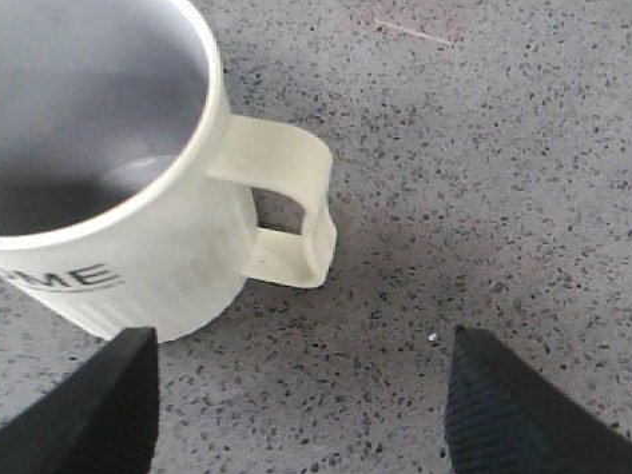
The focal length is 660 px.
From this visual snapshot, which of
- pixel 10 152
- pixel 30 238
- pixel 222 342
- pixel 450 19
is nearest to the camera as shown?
pixel 30 238

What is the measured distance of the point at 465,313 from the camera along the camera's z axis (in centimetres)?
23.0

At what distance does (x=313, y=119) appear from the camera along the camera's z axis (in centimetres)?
26.5

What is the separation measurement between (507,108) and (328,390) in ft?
0.432

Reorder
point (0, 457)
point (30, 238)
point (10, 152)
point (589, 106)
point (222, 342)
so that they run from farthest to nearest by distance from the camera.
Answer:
point (589, 106), point (222, 342), point (10, 152), point (30, 238), point (0, 457)

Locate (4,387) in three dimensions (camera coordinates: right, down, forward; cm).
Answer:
(-10.7, 5.2, 22.7)

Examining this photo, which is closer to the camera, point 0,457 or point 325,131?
point 0,457

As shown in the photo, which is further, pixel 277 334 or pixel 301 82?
pixel 301 82

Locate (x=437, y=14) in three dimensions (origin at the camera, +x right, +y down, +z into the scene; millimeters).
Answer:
(53, -96, 284)

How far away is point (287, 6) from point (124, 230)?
178 mm

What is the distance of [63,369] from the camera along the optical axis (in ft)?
0.751

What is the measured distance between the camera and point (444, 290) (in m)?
0.234

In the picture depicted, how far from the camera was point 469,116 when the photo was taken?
26.2 cm

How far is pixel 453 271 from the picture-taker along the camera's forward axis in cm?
23.6

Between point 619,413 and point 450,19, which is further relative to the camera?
point 450,19

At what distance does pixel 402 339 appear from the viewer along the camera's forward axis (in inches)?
8.94

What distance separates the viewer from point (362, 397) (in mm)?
220

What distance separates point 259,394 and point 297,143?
98 mm

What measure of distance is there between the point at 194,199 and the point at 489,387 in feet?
0.283

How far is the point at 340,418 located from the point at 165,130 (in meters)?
0.117

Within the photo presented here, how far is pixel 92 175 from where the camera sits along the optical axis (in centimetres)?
25.2

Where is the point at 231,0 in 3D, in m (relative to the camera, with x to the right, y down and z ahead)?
(-0.038, -0.106, 0.293)

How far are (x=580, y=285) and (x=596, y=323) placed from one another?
0.014 m
